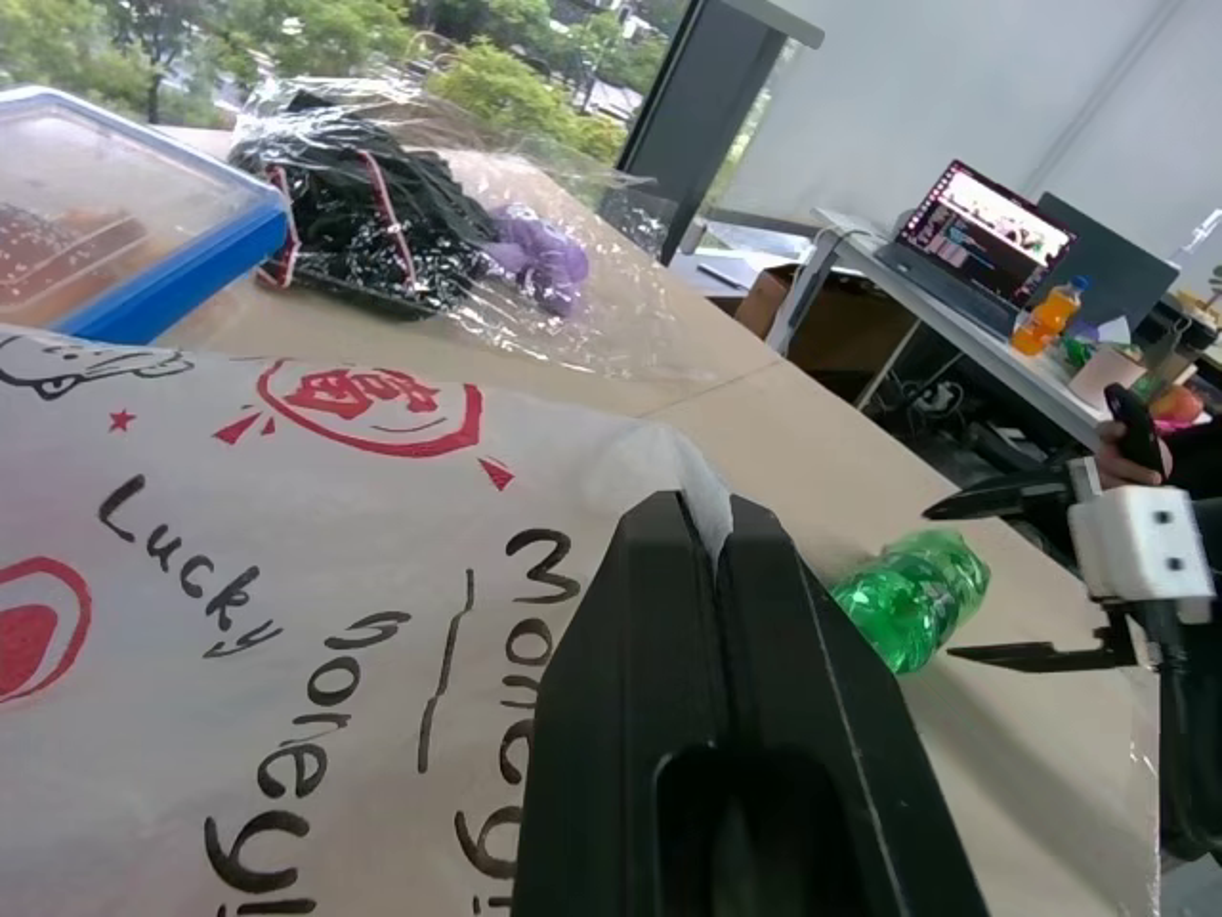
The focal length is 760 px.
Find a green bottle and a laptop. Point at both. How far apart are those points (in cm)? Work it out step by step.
Green bottle: pixel (913, 593), depth ≈ 34.6 cm
Laptop: pixel (978, 247), depth ≈ 136.9 cm
Difference across the image ≈ 68.9 cm
Depth difference = 136.9 − 34.6 = 102.3 cm
Distance = √(difference across the image² + depth difference²) = √(68.9² + 102.3²) = 123.3 cm
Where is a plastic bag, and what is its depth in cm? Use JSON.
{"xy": [430, 214], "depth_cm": 43.2}
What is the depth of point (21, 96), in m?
0.322
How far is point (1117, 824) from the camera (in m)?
0.358
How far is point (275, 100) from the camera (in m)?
0.475
